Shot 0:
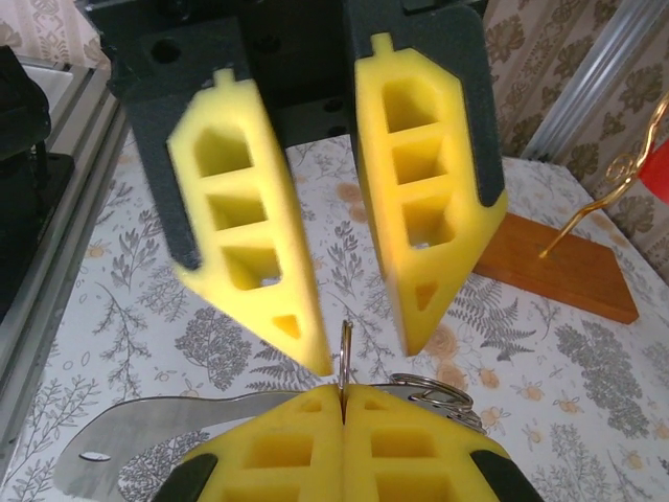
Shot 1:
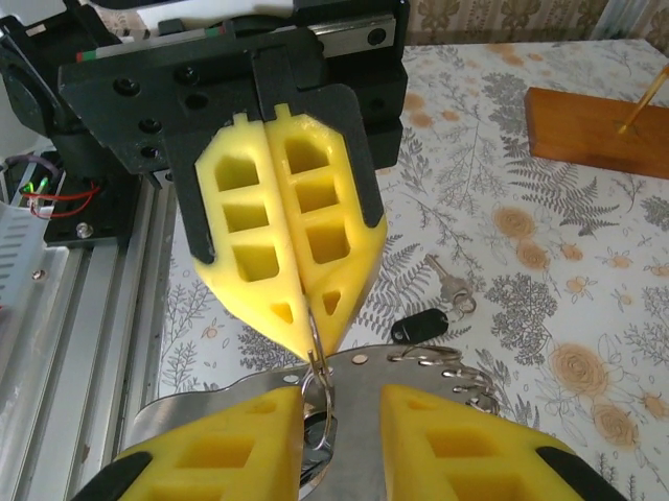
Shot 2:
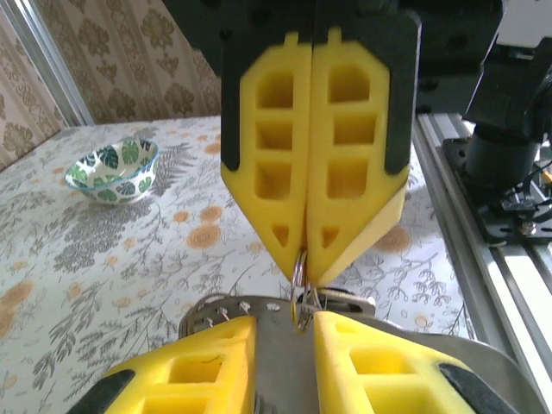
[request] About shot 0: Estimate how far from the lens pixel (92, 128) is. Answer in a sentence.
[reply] Pixel (92, 128) sits 18.9 in from the camera.
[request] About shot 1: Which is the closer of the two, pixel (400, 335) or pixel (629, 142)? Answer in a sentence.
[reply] For pixel (400, 335) versus pixel (629, 142), closer to the camera is pixel (400, 335).
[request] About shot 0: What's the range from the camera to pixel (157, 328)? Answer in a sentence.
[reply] In camera coordinates, pixel (157, 328) has a depth of 12.9 in.
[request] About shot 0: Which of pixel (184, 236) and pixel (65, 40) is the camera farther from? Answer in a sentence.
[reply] Seen from the camera, of pixel (184, 236) and pixel (65, 40) the further one is pixel (65, 40).
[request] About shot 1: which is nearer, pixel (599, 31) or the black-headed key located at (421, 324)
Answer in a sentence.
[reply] Comparing pixel (599, 31) with the black-headed key located at (421, 324), the nearer to the camera is the black-headed key located at (421, 324).
